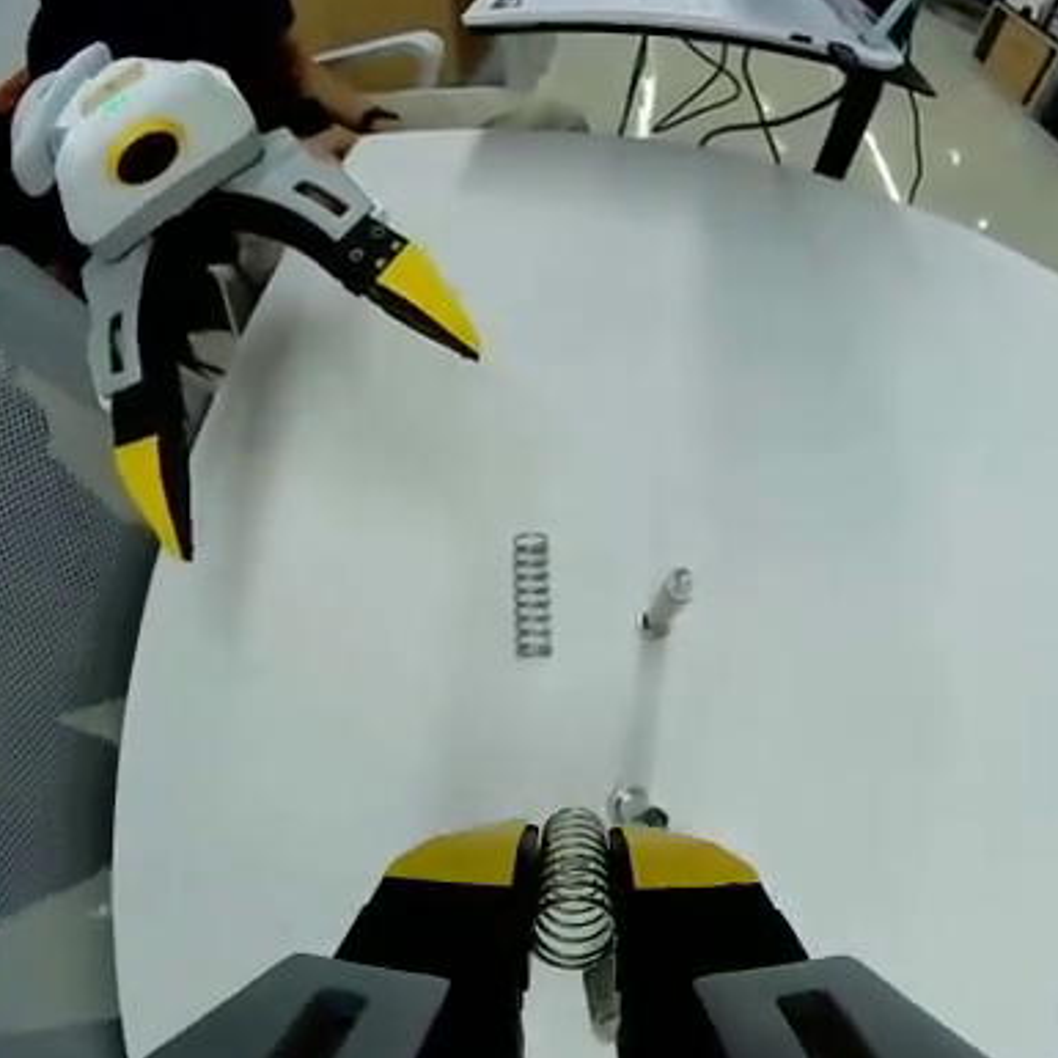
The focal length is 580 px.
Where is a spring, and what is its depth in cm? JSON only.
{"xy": [529, 548], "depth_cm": 26.0}
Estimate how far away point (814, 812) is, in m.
0.226
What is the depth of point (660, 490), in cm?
27.0
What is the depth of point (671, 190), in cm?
34.0
